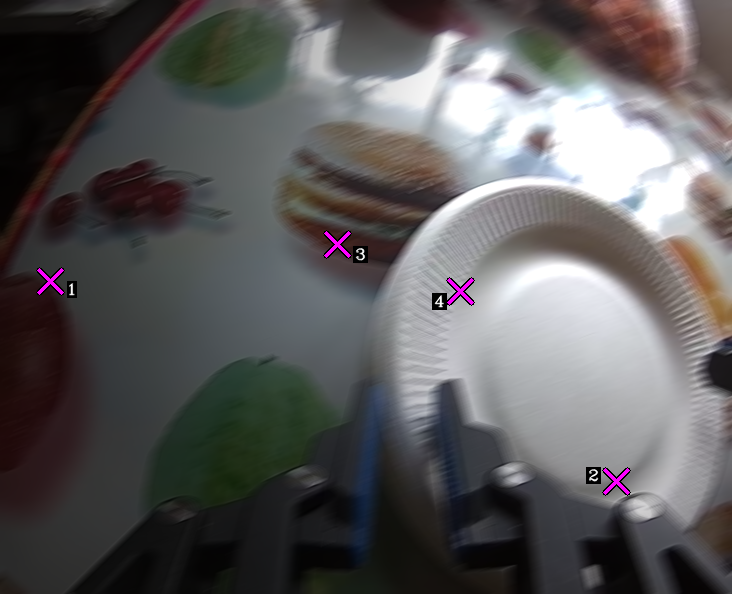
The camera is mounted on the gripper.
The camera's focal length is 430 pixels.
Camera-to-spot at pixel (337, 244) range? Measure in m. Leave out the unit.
0.175

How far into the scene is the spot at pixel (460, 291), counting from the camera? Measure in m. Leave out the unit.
0.151

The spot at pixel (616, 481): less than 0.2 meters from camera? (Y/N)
Y

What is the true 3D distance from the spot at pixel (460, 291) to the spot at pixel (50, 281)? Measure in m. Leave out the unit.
0.163

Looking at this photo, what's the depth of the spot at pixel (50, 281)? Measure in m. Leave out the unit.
0.138

